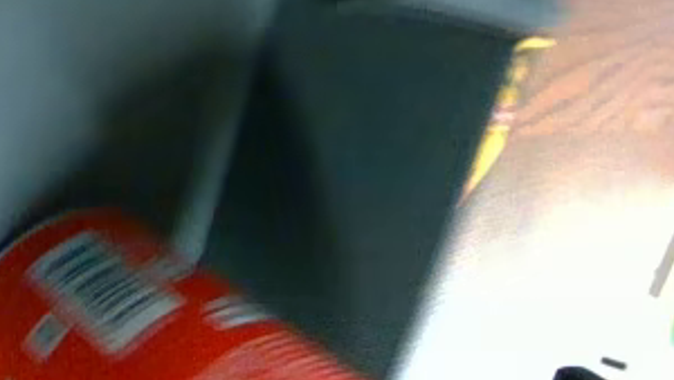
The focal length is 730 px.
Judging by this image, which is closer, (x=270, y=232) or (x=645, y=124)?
(x=270, y=232)

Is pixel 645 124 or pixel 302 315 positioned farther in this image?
pixel 645 124

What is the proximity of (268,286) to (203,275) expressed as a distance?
0.155 ft

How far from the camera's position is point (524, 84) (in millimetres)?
408

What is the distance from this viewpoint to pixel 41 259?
0.173 m

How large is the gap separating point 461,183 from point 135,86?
88 mm

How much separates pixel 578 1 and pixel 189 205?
283 millimetres

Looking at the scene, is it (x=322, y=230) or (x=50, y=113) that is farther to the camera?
(x=322, y=230)

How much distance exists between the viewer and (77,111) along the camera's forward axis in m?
0.178

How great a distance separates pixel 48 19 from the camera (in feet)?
0.527

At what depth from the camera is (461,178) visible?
0.189m

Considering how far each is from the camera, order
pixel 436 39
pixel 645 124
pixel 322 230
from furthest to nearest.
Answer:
pixel 645 124
pixel 322 230
pixel 436 39

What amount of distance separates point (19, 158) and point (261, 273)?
86 mm

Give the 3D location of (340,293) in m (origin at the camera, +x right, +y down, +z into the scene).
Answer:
(0.000, 0.029, 0.210)

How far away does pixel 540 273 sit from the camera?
577 mm

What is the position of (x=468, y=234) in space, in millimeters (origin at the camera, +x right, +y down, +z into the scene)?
(70, 24, 430)

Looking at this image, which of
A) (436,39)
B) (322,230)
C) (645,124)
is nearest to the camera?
(436,39)

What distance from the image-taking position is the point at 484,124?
7.28 inches

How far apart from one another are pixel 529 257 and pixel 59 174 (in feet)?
1.359

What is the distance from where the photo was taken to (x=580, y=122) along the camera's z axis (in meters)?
0.510

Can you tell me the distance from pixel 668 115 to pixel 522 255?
25.9 centimetres

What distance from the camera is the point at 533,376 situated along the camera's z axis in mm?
697

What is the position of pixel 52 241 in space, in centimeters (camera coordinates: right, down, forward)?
(-7.2, 1.3, 17.7)
